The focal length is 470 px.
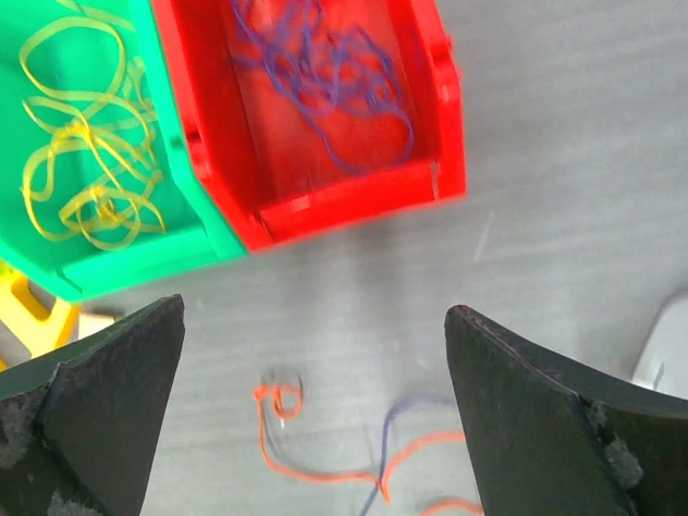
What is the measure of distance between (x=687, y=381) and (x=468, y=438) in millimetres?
180

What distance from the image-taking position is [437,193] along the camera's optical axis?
0.240 meters

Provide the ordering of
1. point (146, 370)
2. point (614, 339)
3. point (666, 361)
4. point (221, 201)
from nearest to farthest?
point (146, 370) → point (221, 201) → point (666, 361) → point (614, 339)

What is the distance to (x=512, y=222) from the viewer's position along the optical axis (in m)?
0.271

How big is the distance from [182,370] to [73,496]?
0.742ft

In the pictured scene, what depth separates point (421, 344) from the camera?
28.0 centimetres

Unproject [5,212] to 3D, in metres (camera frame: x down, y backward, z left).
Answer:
(-0.024, -0.235, 0.177)

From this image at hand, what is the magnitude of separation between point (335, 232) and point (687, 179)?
192mm

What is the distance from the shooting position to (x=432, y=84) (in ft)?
0.666

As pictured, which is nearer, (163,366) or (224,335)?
(163,366)

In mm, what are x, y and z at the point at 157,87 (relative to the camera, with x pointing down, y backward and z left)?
(-79, -213, 87)

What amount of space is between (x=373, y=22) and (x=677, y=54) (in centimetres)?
16.3

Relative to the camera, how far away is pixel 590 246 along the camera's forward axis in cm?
26.6

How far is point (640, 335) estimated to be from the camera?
265mm

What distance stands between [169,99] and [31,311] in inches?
7.37

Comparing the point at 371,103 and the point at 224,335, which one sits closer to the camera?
the point at 371,103

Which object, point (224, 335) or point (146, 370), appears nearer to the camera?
point (146, 370)

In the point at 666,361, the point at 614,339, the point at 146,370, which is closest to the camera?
the point at 146,370

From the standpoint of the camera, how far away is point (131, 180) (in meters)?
0.292

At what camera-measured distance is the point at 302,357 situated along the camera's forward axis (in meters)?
0.290

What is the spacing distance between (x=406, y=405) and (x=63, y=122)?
273mm

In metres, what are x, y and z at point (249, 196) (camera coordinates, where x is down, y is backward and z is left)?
(-0.033, -0.249, 0.051)

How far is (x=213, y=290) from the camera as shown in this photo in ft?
0.969
